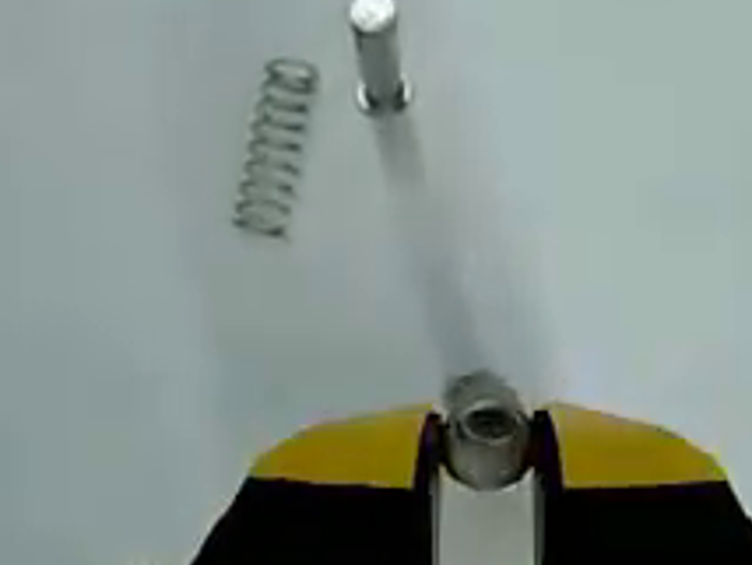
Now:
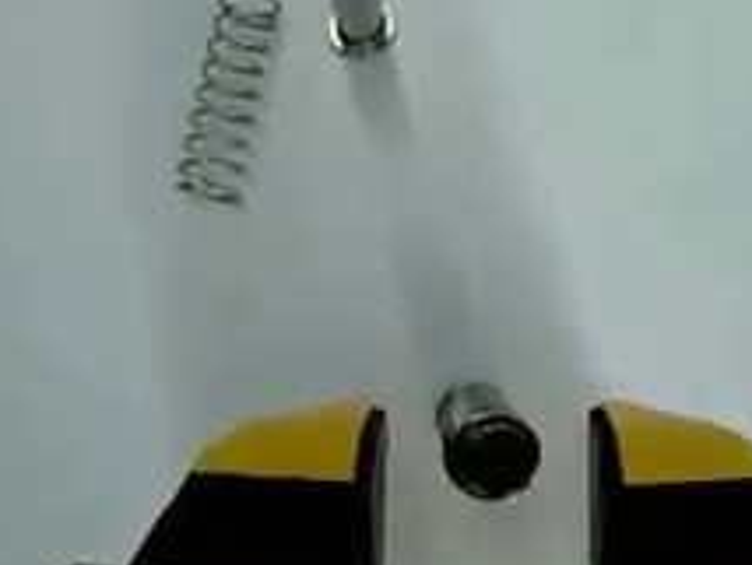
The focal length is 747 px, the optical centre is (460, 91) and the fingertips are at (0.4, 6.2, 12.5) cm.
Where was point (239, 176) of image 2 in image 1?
[285, 215]
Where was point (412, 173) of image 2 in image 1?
[429, 212]
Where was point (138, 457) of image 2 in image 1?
[191, 466]
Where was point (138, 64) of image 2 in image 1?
[192, 120]
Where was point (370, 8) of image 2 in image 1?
[391, 78]
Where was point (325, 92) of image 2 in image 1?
[355, 146]
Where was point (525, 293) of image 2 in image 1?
[523, 315]
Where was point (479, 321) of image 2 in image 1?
[484, 338]
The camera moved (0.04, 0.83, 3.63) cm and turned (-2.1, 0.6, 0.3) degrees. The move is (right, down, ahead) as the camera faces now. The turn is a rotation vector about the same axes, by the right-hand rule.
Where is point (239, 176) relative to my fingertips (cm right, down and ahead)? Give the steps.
Same point in image 1: (285, 215)
Lens distortion: small
Corrected for the turn = (285, 215) rotated by (2.1, -0.6, -0.3) degrees = (278, 188)
Parallax in x = 278 - 239 = 39 px
Pixels from centre = 278 - 460 = -182 px
Depth = (focal length * move right - pixels from centre * move ahead) / parallax = (747 * 0.04 - (-182) * 3.63) / 39 = (29.88 - (-660.66)) / 39 = 690.54 / 39 = 17.7 cm
Right of the camera: about -5.4 cm
Down from the camera: about 2.1 cm
Offset = (right, down, depth) - fingertips = (-5.4, 2.1, 17.7) - (0.4, 6.2, 12.5) = (-5.8, -4.1, 5.2) cm
Between the fingers? no
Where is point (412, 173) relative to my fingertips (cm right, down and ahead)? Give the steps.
Same point in image 1: (429, 212)
Lens distortion: too large to triangulate
Depth by eye: about 17.7 cm
Right of the camera = (x - centre x) * depth / focal length = (412 - 460) * 17.7 / 747 = -1.1 cm
Down from the camera = (y - centre y) * depth / focal length = (173 - 91) * 17.7 / 747 = 1.9 cm
Offset = (right, down, depth) - fingertips = (-1.1, 1.9, 17.7) - (0.4, 6.2, 12.5) = (-1.5, -4.3, 5.2) cm
Between the fingers? no
